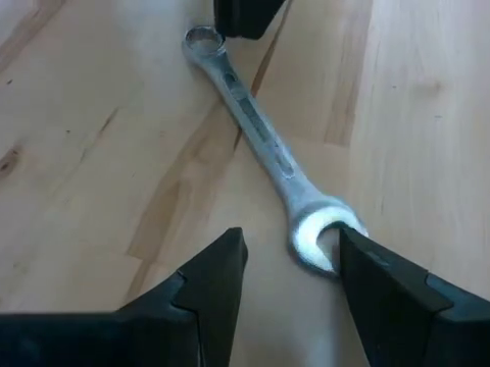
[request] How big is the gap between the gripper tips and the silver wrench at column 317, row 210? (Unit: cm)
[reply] The silver wrench at column 317, row 210 is 1.6 cm away.
